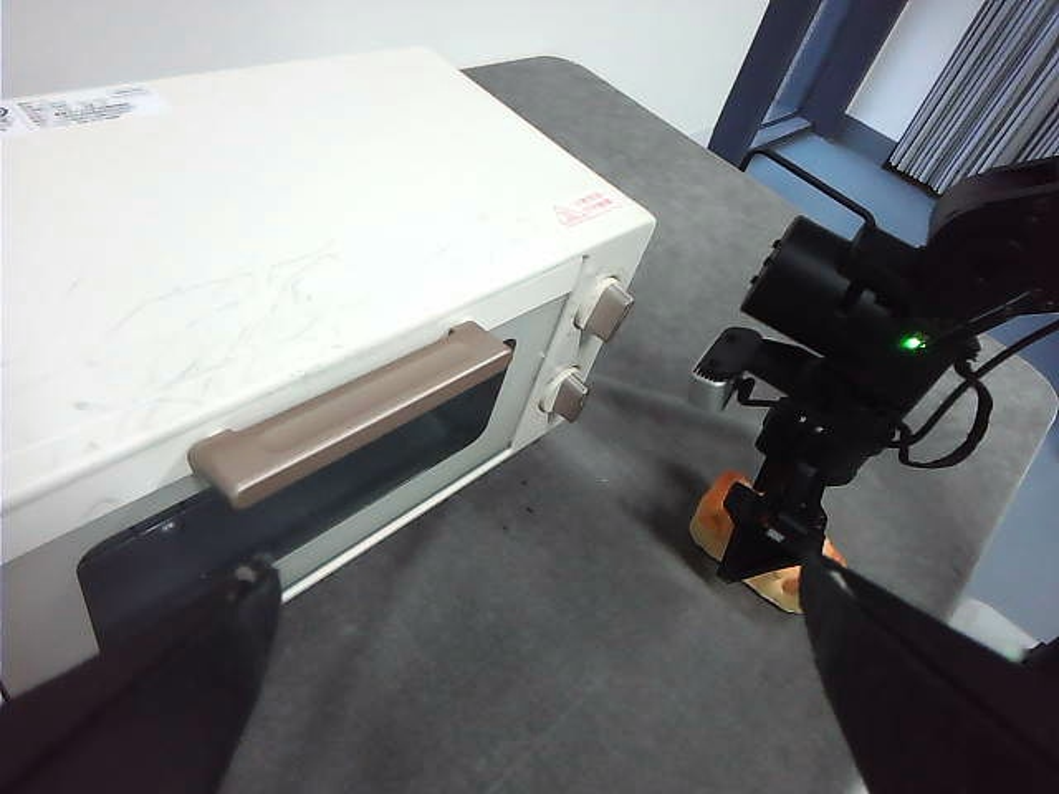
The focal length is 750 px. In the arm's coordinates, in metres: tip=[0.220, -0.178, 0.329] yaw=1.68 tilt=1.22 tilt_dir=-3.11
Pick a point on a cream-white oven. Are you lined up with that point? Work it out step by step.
Cream-white oven: at (310, 288)
Going straight down, the gripper lands: below the image
Error right in the image ~ -0.078 m
Error up in the image ~ 0.185 m
Image right, in the arm's axes = (cos(yaw), sin(yaw)) = (cos(1.68), sin(1.68)) = (-0.109, 0.994)
Image up, in the arm's axes = (-sin(yaw), cos(yaw)) = (-0.994, -0.109)
Move = error right * image right + error up * image up = -0.078 * (-0.109, 0.994) + 0.185 * (-0.994, -0.109) = (-0.175, -0.098) m
New position = tip + move = (0.220, -0.178) + (-0.175, -0.098) = (0.045, -0.276) m
Length of the move = sqrt((-0.175)**2 + (-0.098)**2) = 0.201 m
Lined up (within 0.02 m)? 0.201 >= 0.02, so no
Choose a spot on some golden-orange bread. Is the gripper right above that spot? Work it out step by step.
Golden-orange bread: at (712, 521)
Going straight down, the gripper lands: below the image
Error right in the image ~ 0.175 m
Error up in the image ~ 0.255 m
Image right, in the arm's axes = (cos(yaw), sin(yaw)) = (cos(1.68), sin(1.68)) = (-0.109, 0.994)
Image up, in the arm's axes = (-sin(yaw), cos(yaw)) = (-0.994, -0.109)
Move = error right * image right + error up * image up = 0.175 * (-0.109, 0.994) + 0.255 * (-0.994, -0.109) = (-0.273, 0.146) m
New position = tip + move = (0.220, -0.178) + (-0.273, 0.146) = (-0.053, -0.032) m
Length of the move = sqrt((-0.273)**2 + 0.146**2) = 0.310 m
Lined up (within 0.02 m)? 0.310 >= 0.02, so no
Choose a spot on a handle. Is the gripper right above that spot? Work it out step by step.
Handle: at (262, 459)
Going straight down, the gripper lands: below the image
Error right in the image ~ -0.077 m
Error up in the image ~ 0.107 m
Image right, in the arm's axes = (cos(yaw), sin(yaw)) = (cos(1.68), sin(1.68)) = (-0.109, 0.994)
Image up, in the arm's axes = (-sin(yaw), cos(yaw)) = (-0.994, -0.109)
Move = error right * image right + error up * image up = -0.077 * (-0.109, 0.994) + 0.107 * (-0.994, -0.109) = (-0.098, -0.088) m
New position = tip + move = (0.220, -0.178) + (-0.098, -0.088) = (0.122, -0.266) m
Length of the move = sqrt((-0.098)**2 + (-0.088)**2) = 0.132 m
Lined up (within 0.02 m)? 0.132 >= 0.02, so no
